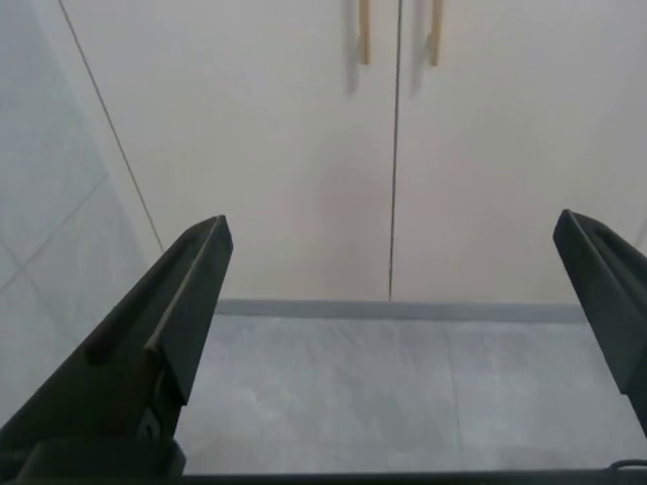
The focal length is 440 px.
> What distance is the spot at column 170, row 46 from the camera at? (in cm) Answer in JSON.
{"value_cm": 52.9}
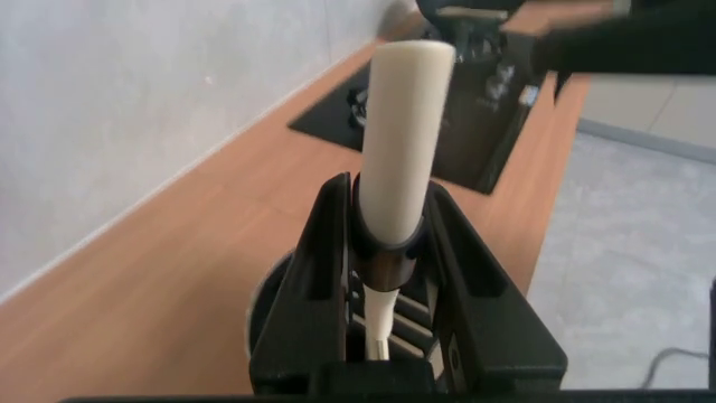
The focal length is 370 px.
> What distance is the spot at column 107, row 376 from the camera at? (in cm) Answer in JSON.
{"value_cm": 36.8}
